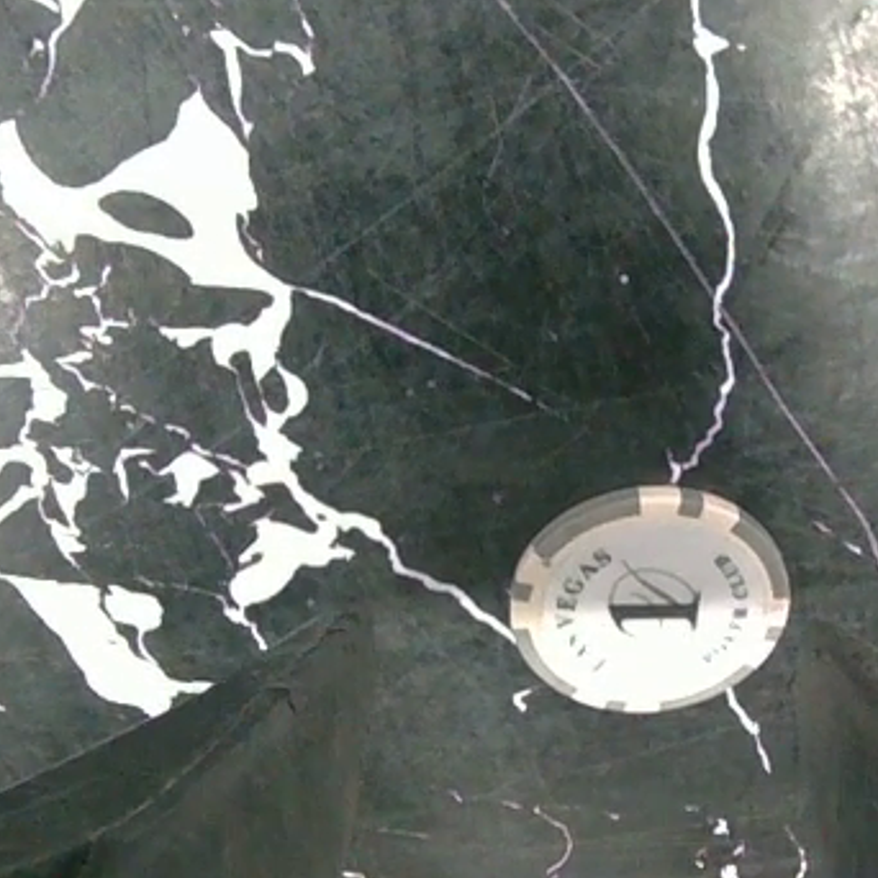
i wonder if the white poker chip is wider than 7 centimetres
Write 1 for yes and 0 for no.
Answer:
0
i need the depth for the white poker chip
Round it. Say it as you would aloud.
Answer:
Sixteen centimetres.
